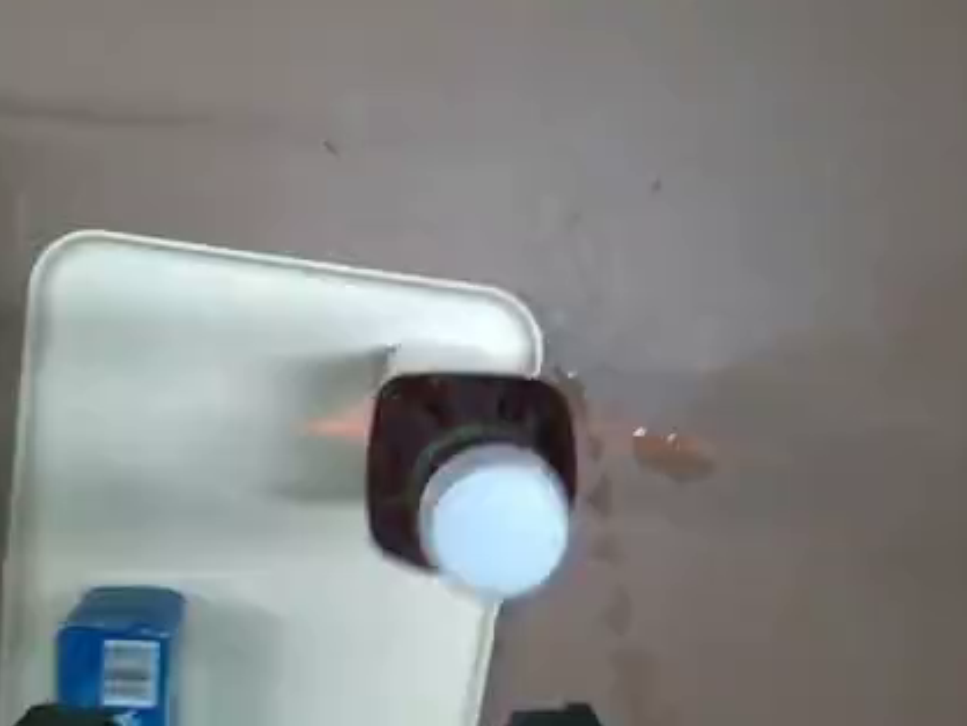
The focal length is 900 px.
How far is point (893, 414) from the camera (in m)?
0.483
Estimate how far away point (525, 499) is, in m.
0.236
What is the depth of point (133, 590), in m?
0.492
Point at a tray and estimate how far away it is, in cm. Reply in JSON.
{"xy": [182, 365], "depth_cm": 47.6}
